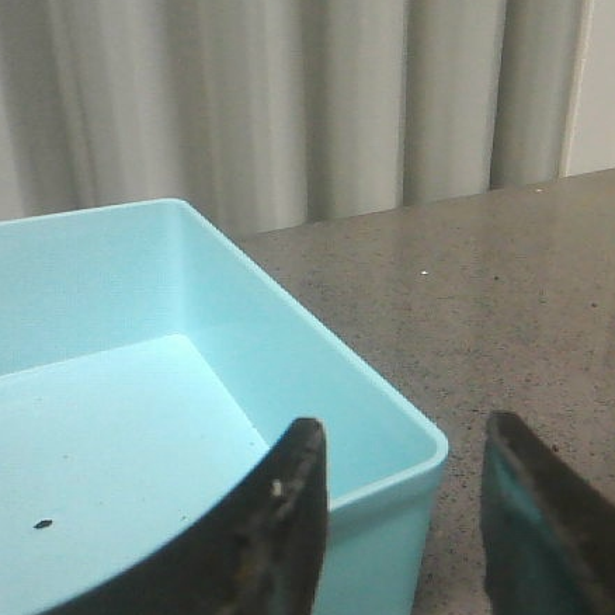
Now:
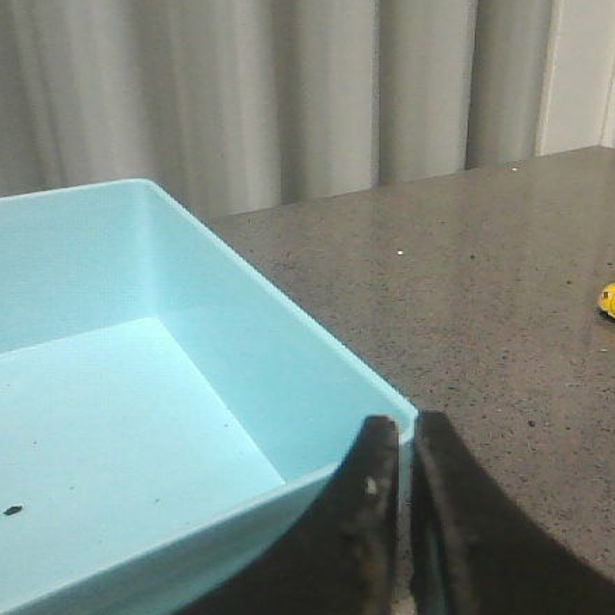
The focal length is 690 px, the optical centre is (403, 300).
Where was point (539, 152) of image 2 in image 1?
[564, 173]
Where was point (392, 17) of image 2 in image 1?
[419, 40]
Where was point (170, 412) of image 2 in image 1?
[197, 428]
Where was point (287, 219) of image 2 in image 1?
[312, 238]
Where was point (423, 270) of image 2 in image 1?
[447, 290]
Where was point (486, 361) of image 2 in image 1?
[509, 384]
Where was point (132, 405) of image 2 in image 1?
[160, 421]
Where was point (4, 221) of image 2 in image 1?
[41, 238]
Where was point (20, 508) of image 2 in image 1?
[50, 522]
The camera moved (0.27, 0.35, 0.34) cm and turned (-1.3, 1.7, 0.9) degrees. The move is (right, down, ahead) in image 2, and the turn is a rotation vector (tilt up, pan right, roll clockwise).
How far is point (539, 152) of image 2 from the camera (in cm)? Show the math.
In image 1: (564, 173)
Lens distortion: small
Without the rotation = (564, 173) rotated by (1.3, -1.7, -0.9) degrees = (541, 155)
Parallax in y = 155 - 152 = 3 px, too small to triangulate
Estimated depth ≈ 91.7 cm
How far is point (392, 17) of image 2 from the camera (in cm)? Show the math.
In image 1: (419, 40)
Lens distortion: small
Without the rotation = (419, 40) rotated by (1.3, -1.7, -0.9) degrees = (394, 22)
Parallax in y = 22 - 17 = 5 px, too small to triangulate
Estimated depth ≈ 73.7 cm
